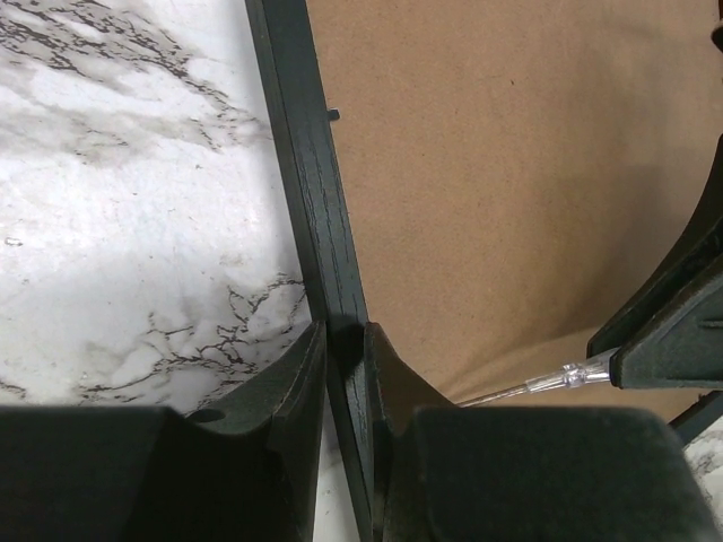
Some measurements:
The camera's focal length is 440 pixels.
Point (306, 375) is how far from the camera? Somewhere near 9.8 cm.
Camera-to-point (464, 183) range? Roughly 18.2 cm.
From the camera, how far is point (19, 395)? About 11.7 cm.
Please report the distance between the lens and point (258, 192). About 14.9 cm from the camera.
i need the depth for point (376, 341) Estimated at 12.2 cm.
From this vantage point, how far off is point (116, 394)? Looks like 12.8 cm.
